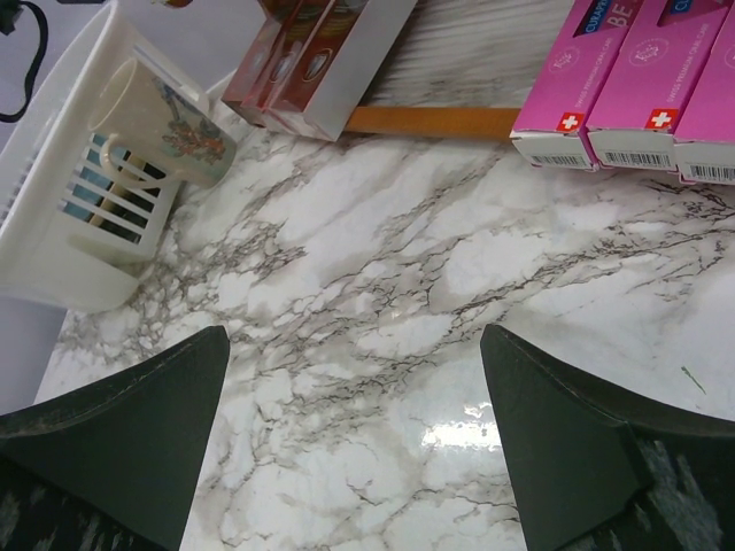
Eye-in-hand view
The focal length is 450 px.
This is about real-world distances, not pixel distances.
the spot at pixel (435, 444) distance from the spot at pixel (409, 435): 2 cm.
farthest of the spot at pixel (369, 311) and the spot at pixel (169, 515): The spot at pixel (369, 311).
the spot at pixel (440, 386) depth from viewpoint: 27 cm.
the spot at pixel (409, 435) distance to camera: 27 cm.
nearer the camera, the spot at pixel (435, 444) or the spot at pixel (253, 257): The spot at pixel (435, 444).
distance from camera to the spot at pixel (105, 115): 50 cm.
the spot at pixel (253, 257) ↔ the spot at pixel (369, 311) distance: 17 cm.
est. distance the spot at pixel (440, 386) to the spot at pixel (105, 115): 48 cm.
